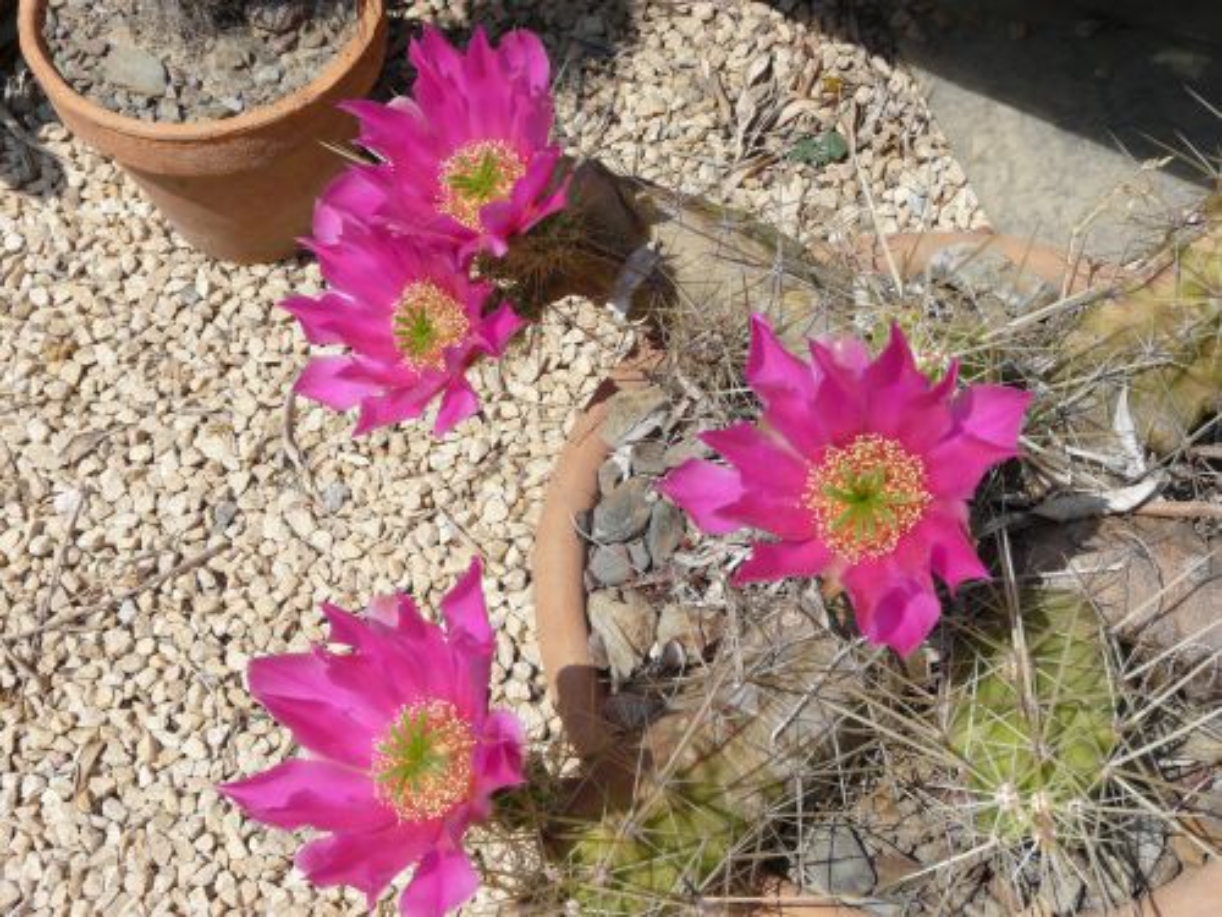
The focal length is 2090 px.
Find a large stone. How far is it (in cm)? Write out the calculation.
Pixel: (621, 629)
Endpoints: (612, 590), (631, 673)
Span in pixels = sqrt((631 - 612)**2 + (673 - 590)**2) = 85 px
Real span ~ 3.0 cm
Distance = focal length * real span / span in pixels = 2090 * 3.0 / 85 = 73.8 cm
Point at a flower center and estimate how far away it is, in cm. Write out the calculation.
Pixel: (866, 497)
Endpoints: (827, 544), (905, 451)
Span in pixels = sqrt((905 - 827)**2 + (544 - 451)**2) = 121 px
Real span ~ 3.3 cm
Distance = focal length * real span / span in pixels = 2090 * 3.3 / 121 = 57.0 cm
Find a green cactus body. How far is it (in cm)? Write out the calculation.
Pixel: (1035, 720)
Endpoints: (1015, 842), (1054, 592)
Span in pixels = sqrt((1054 - 1015)**2 + (842 - 592)**2) = 253 px
Real span ~ 7.5 cm
Distance = focal length * real span / span in pixels = 2090 * 7.5 / 253 = 62.0 cm
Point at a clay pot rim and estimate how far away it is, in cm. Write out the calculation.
Pixel: (592, 453)
Endpoints: (538, 610), (998, 233)
Span in pixels = sqrt((998 - 538)**2 + (610 - 233)**2) = 595 px
Real span ~ 21.3 cm
Distance = focal length * real span / span in pixels = 2090 * 21.3 / 595 = 74.8 cm
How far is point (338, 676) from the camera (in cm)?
59.4
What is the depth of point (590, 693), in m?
0.710
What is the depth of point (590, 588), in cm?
74.6
